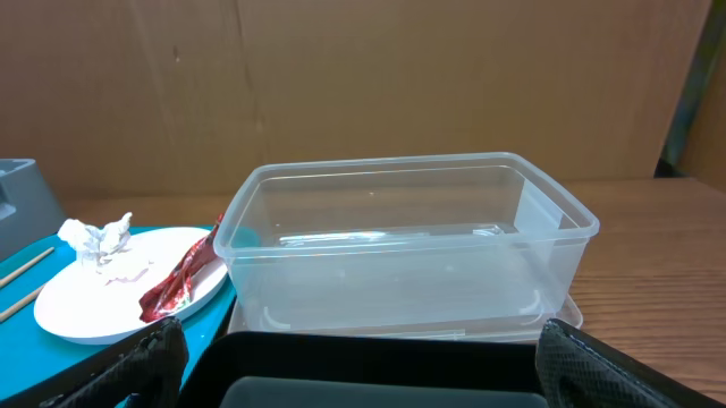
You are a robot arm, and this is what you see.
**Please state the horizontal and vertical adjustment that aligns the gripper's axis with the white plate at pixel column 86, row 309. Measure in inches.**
You'd move 10.8in left and 7.0in down.

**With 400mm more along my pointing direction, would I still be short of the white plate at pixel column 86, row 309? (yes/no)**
no

